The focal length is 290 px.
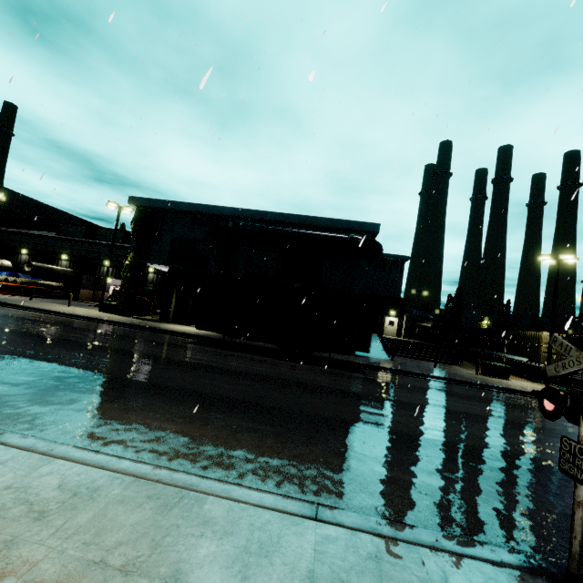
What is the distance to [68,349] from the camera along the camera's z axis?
11875 mm

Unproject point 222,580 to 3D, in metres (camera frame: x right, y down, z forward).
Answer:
(-0.65, 2.73, 2.75)

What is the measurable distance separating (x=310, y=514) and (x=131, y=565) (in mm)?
2079

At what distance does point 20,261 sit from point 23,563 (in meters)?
49.2

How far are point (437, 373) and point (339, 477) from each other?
17374 mm

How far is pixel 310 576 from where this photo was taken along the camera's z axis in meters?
2.94

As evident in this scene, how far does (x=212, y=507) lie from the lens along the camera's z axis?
3701 millimetres

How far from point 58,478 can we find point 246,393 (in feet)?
19.8

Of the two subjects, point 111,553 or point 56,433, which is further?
point 56,433

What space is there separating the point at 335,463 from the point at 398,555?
253cm

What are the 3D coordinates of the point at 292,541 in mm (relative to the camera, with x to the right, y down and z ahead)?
(16, 2878, 3355)

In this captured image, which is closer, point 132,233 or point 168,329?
point 168,329

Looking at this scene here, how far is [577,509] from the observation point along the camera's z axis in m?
3.23

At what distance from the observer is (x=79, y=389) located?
7.72 m

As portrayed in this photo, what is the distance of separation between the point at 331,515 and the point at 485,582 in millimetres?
1746

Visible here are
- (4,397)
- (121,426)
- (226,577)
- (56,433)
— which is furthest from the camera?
(4,397)

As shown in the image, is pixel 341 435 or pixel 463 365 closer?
pixel 341 435

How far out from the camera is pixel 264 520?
11.9 ft

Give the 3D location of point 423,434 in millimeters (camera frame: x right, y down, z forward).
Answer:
(3761, 4073, 8328)

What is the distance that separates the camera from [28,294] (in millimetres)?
31141

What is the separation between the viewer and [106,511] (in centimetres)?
338

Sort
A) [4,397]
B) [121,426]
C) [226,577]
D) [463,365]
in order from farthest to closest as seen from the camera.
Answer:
1. [463,365]
2. [4,397]
3. [121,426]
4. [226,577]

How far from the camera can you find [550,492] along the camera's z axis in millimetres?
6031
